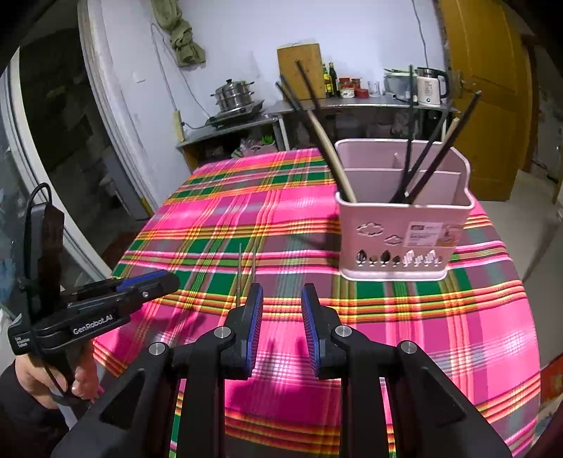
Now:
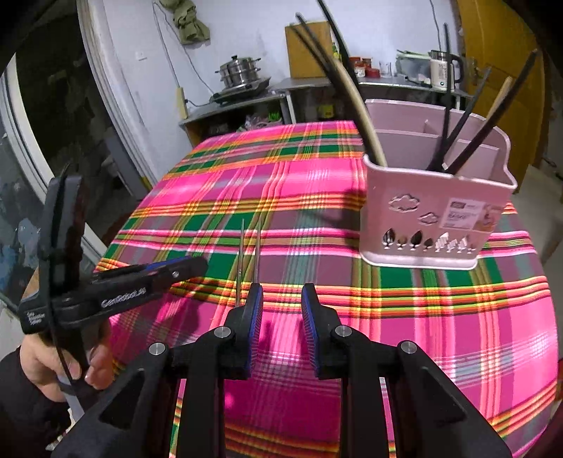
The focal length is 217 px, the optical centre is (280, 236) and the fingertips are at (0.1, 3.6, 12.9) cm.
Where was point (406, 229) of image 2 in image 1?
[375, 249]
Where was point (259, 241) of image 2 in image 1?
[255, 262]
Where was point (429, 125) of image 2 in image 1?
[397, 158]
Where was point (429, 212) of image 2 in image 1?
[392, 235]
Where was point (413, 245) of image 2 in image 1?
[383, 262]
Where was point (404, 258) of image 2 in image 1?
[377, 273]
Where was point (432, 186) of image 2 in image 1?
[392, 214]
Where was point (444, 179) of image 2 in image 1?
[402, 208]
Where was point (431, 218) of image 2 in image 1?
[395, 240]
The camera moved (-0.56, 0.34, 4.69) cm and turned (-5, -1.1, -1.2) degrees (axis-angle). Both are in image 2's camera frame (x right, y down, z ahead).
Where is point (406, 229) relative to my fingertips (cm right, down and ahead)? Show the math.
In image 1: (375, 249)
Lens distortion: too large to triangulate
Depth by eye ≈ 16.7 cm
Right of the camera ≈ 11.1 cm
Down from the camera ≈ -0.7 cm
Offset = (right, down, depth) − fingertips = (11.1, -0.7, 16.7) − (0.1, 3.6, 12.9) = (11.0, -4.3, 3.8) cm
Between the fingers? no
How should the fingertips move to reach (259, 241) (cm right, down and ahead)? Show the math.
In image 1: (255, 262)
Lens distortion: small
With the camera's turn undone = (255, 262) rotated by (5, 1.1, 1.2) degrees = (259, 242)
Parallax in y = 242 − 241 = 1 px, too small to triangulate
Depth by eye ≈ 26.4 cm
Right of the camera = (x − centre x) × depth ÷ focal length = (259 − 280) × 26.4 ÷ 217 = -2.6 cm
Down from the camera = (y − centre y) × depth ÷ focal length = (241 − 236) × 26.4 ÷ 217 = 0.6 cm
Offset = (right, down, depth) − fingertips = (-2.6, 0.6, 26.4) − (0.1, 3.6, 12.9) = (-2.7, -3.0, 13.5) cm
Between the fingers? no
